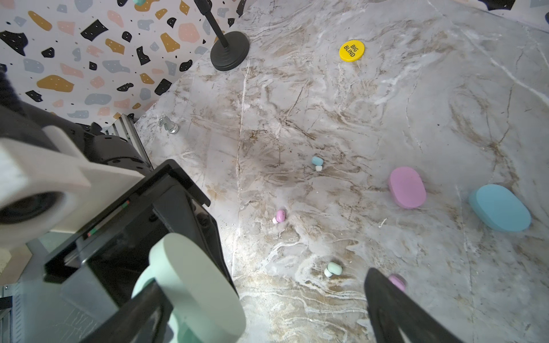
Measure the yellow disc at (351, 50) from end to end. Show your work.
True size ~ 4.8 cm
Opposite edges: (345, 42), (358, 59)
Size in the image = sqrt((358 - 345)**2 + (59 - 42)**2) = 21 px
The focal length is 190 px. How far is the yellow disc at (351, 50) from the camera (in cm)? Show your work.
Distance = focal length * true size / size in the image = 190 * 4.8 / 21 = 43.4 cm
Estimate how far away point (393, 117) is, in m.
0.35
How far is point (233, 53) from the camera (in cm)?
51.1
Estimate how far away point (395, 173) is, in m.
0.30
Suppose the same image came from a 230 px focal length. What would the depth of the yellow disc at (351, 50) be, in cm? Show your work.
Distance = focal length * true size / size in the image = 230 * 4.8 / 21 = 52.6 cm
